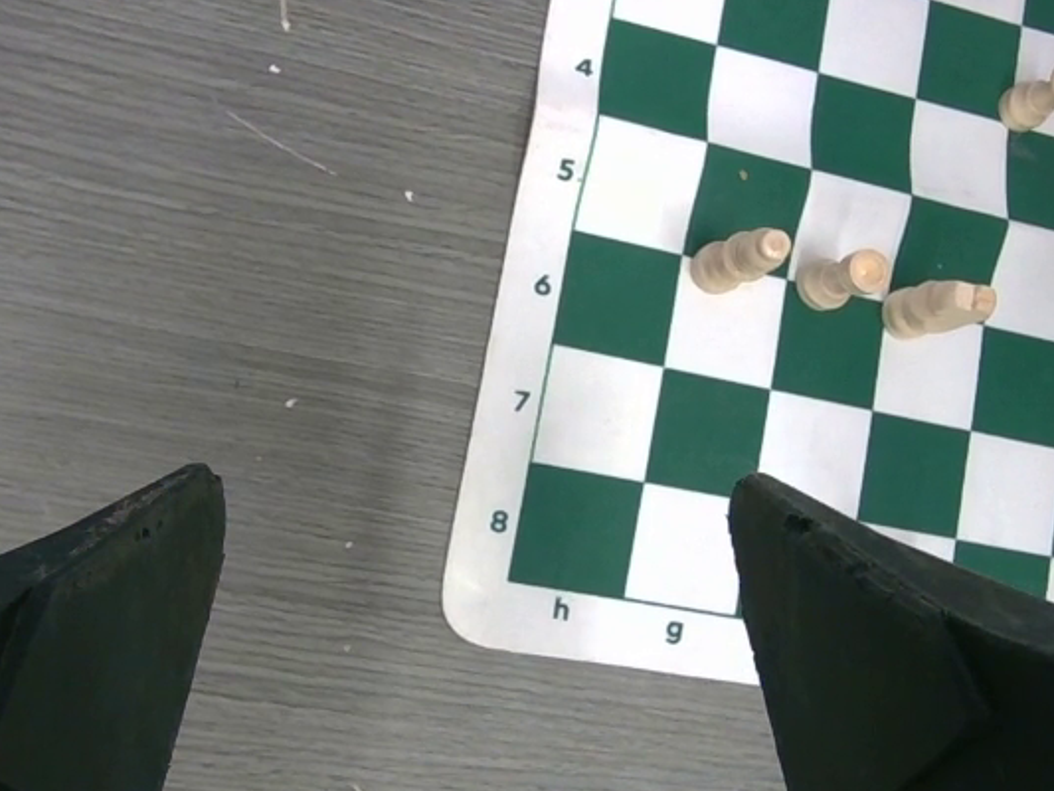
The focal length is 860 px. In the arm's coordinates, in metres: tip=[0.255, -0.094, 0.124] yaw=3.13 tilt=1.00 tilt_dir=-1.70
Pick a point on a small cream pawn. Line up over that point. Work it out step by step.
Small cream pawn: pixel (736, 262)
Spot straight below the gripper: (410, 493)
Error right in the image ≈ 0.091 m
Error up in the image ≈ 0.067 m
Image right, in the arm's axes = (cos(yaw), sin(yaw)) = (cos(3.13), sin(3.13)) = (-1.000, 0.012)
Image up, in the arm's axes = (-sin(yaw), cos(yaw)) = (-0.012, -1.000)
Move = error right × image right + error up × image up = 0.091 × (-1.000, 0.012) + 0.067 × (-0.012, -1.000) = (-0.092, -0.066) m
New position = tip + move = (0.255, -0.094) + (-0.092, -0.066) = (0.163, -0.160) m
Length of the move = √((-0.092)² + (-0.066)²) = 0.113 m
Already lined up (within 0.02 m)? 0.113 ≥ 0.02, so no
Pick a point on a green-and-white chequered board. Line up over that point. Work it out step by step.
Green-and-white chequered board: pixel (782, 68)
Spot straight below the gripper: (410, 493)
Error right in the image ≈ 0.121 m
Error up in the image ≈ 0.141 m
Image right, in the arm's axes = (cos(yaw), sin(yaw)) = (cos(3.13), sin(3.13)) = (-1.000, 0.012)
Image up, in the arm's axes = (-sin(yaw), cos(yaw)) = (-0.012, -1.000)
Move = error right × image right + error up × image up = 0.121 × (-1.000, 0.012) + 0.141 × (-0.012, -1.000) = (-0.123, -0.140) m
New position = tip + move = (0.255, -0.094) + (-0.123, -0.140) = (0.132, -0.234) m
Length of the move = √((-0.123)² + (-0.140)²) = 0.186 m
Already lined up (within 0.02 m)? 0.186 ≥ 0.02, so no
